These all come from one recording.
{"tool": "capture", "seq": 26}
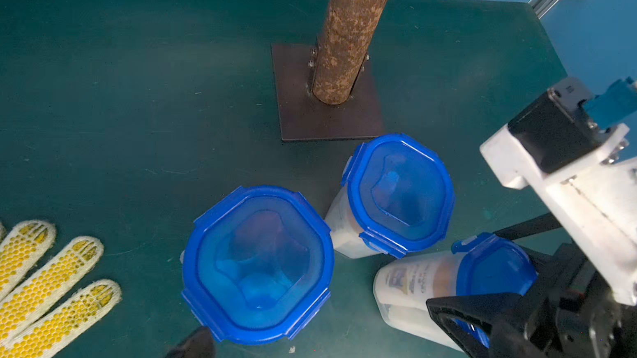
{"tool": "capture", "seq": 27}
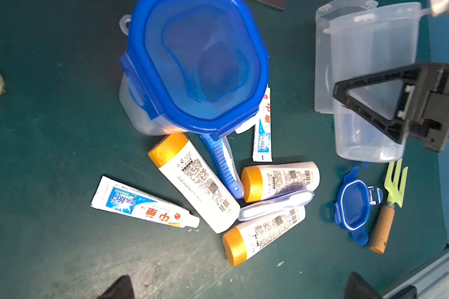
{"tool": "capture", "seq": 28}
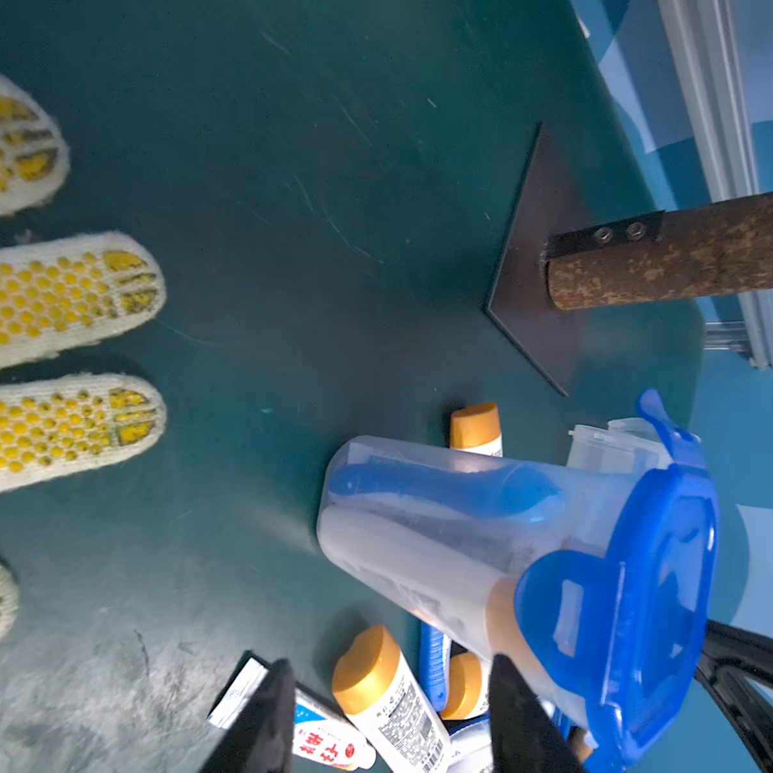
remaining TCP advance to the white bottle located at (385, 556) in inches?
2.8 in
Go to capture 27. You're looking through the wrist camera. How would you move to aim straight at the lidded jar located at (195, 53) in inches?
1.0 in left and 2.5 in up
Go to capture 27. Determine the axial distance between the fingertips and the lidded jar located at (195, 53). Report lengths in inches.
3.6 in
